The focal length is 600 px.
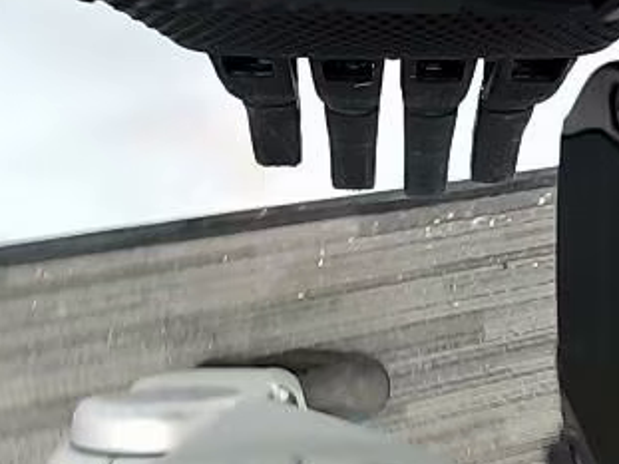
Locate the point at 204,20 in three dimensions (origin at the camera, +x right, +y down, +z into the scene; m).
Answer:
(-0.014, -0.029, 0.084)

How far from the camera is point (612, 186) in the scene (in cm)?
6.3

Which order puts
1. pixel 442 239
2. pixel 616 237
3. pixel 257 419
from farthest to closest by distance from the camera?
pixel 442 239, pixel 257 419, pixel 616 237

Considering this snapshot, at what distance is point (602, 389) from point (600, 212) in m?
0.023

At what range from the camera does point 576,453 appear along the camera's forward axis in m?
0.082

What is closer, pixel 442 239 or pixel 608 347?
pixel 608 347

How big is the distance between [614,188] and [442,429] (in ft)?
2.099

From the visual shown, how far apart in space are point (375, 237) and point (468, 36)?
20.16 inches

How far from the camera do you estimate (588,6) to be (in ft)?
0.209

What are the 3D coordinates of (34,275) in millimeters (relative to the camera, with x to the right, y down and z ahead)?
(-245, 36, 605)

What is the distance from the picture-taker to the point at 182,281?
23.87 inches

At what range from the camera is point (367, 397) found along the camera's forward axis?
60.2 centimetres

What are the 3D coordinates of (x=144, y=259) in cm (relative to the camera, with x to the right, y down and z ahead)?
(-15.1, 2.3, 60.2)

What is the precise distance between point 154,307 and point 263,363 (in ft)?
0.382

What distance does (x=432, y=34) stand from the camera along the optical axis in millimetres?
83

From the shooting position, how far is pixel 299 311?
2.003ft

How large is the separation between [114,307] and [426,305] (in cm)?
29.8

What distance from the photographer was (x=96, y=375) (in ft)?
2.071

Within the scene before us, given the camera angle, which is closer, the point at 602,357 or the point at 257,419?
the point at 602,357

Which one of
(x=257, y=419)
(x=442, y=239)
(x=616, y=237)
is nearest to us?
(x=616, y=237)

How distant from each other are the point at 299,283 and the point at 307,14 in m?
0.530

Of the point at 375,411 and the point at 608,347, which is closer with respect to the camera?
the point at 608,347

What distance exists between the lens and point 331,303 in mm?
610
